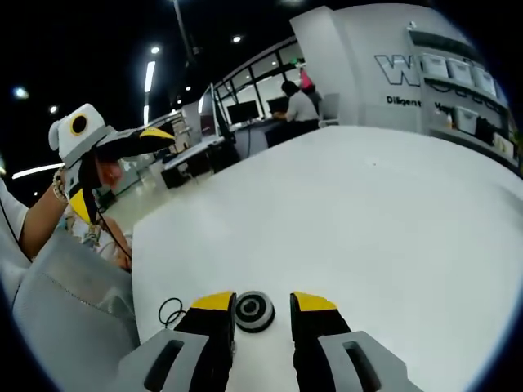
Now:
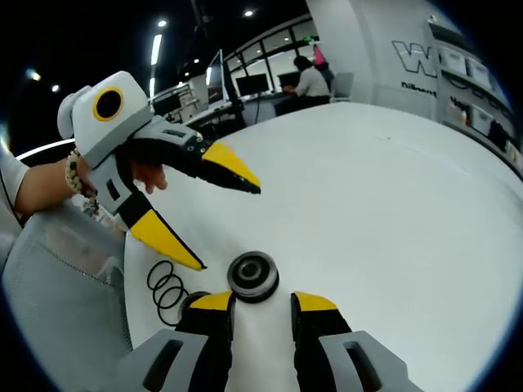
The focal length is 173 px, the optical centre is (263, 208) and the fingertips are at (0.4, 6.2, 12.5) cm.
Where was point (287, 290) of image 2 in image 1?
[283, 318]
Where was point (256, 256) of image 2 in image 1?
[254, 295]
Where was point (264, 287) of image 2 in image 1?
[263, 319]
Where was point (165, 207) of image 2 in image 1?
[167, 242]
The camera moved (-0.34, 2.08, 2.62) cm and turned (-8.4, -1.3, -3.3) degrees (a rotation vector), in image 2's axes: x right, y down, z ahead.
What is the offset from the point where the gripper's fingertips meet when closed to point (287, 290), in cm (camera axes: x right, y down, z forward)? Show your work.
Same point in image 1: (283, 318)
Lens distortion: too large to triangulate
Estimated depth ~ 13.1 cm
Right of the camera ~ 2.0 cm
Down from the camera ~ 6.8 cm
Offset = (right, down, depth) - fingertips = (2.0, 6.8, 13.1) - (0.4, 6.2, 12.5) = (1.6, 0.6, 0.6) cm
Between the fingers? maybe
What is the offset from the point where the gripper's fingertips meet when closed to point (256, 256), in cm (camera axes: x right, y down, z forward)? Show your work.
Same point in image 1: (254, 295)
Lens distortion: small
With the camera's turn undone = (254, 295) rotated by (8.4, 1.3, 3.3) degrees = (254, 265)
Shift in y = 265 - 256 = 9 px, too small to triangulate
Estimated depth ~ 14.1 cm
Right of the camera = (x - centre x) * depth / focal length = (256 - 263) * 14.1 / 173 = -0.6 cm
Down from the camera = (y - centre y) * depth / focal length = (256 - 208) * 14.1 / 173 = 3.9 cm
Offset = (right, down, depth) - fingertips = (-0.6, 3.9, 14.1) - (0.4, 6.2, 12.5) = (-1.0, -2.3, 1.6) cm
Between the fingers? no
